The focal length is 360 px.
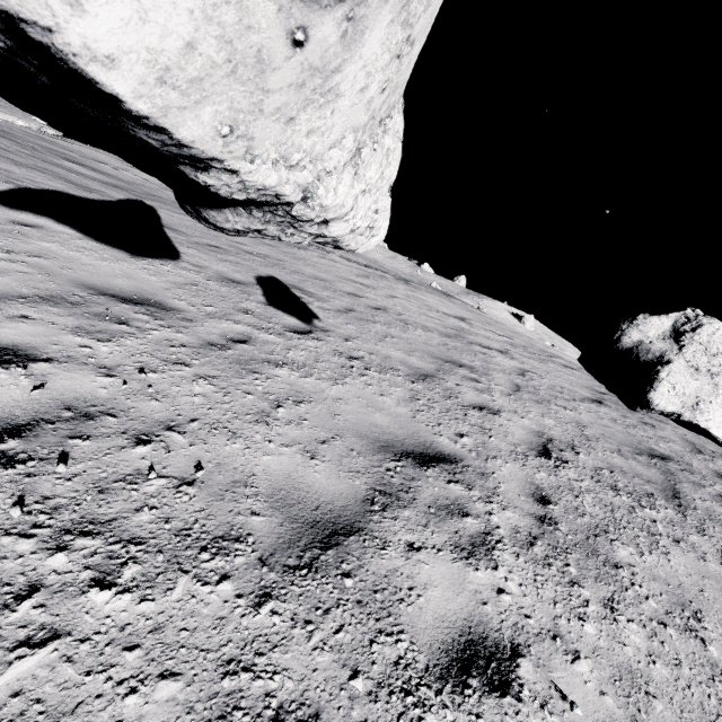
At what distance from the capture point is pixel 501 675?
6.81 feet

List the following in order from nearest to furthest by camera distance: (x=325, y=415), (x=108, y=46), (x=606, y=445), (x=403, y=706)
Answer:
1. (x=108, y=46)
2. (x=403, y=706)
3. (x=325, y=415)
4. (x=606, y=445)

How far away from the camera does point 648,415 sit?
1012 cm

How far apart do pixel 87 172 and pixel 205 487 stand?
15.2 meters

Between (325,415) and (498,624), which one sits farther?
(325,415)

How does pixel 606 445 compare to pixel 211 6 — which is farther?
pixel 606 445

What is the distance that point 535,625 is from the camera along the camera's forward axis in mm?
2467

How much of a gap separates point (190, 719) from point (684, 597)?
4.23m

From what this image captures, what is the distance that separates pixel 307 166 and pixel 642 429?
396 inches

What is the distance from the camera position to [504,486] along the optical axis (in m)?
3.95

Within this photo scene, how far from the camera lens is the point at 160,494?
231 centimetres

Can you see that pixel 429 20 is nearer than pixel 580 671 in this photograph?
Yes

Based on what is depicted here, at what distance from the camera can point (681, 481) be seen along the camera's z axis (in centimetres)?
614

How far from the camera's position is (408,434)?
420cm

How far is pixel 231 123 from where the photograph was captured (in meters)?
0.78

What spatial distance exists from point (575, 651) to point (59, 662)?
2899 millimetres

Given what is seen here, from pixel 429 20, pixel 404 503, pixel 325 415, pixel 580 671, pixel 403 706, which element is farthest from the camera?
pixel 325 415

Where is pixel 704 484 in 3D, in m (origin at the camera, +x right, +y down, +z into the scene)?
(6.04, 2.17, 6.35)

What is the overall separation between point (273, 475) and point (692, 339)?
2.86m

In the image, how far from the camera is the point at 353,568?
234 cm

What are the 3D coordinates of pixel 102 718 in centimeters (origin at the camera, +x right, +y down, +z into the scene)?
(-98, 135, 137)

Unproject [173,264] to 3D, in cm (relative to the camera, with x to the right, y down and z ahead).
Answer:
(-345, -177, 663)

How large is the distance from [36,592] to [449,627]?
7.14 feet
